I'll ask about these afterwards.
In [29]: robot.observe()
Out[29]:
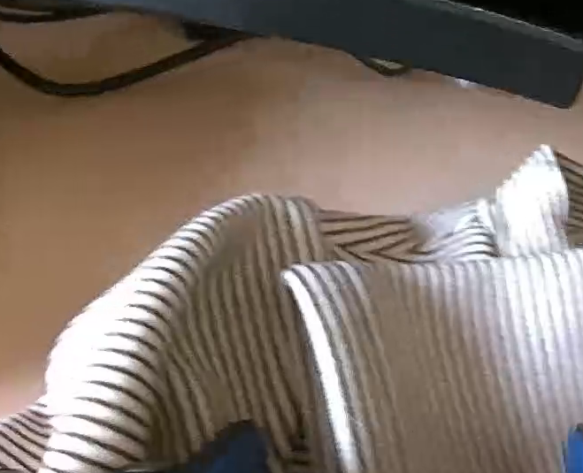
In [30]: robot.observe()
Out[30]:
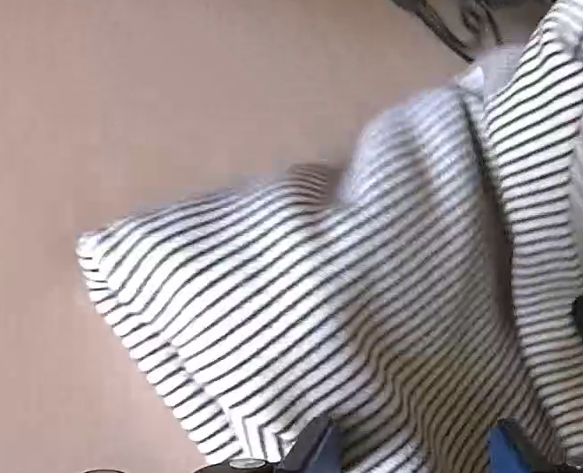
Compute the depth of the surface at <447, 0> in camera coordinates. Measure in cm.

37.6 cm

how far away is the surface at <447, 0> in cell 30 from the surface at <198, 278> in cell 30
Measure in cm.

29.4 cm

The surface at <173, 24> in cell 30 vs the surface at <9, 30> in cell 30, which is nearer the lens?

The surface at <9, 30> in cell 30

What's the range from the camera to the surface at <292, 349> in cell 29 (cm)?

14.7 cm

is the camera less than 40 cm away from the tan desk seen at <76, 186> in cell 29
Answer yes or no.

Yes

